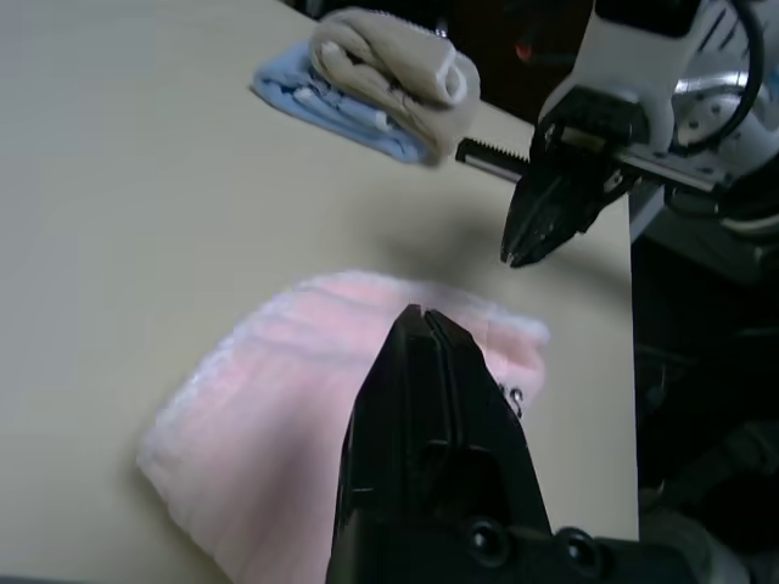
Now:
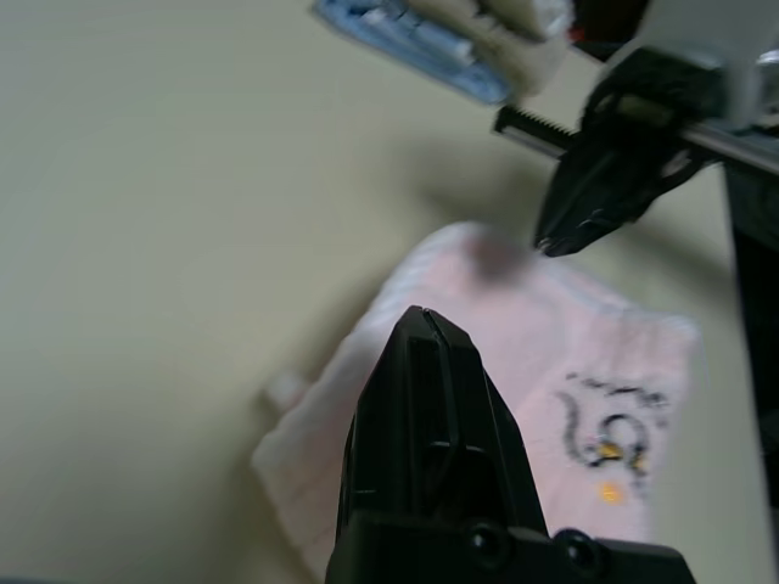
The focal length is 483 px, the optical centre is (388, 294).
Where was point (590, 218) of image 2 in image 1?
moved
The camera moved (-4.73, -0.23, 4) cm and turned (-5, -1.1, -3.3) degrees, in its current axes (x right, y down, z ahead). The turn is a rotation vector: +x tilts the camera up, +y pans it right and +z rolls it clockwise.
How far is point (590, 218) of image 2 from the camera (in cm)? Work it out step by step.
Match in image 1: it moved, so can't triangulate
Depth ≈ 20.7 cm
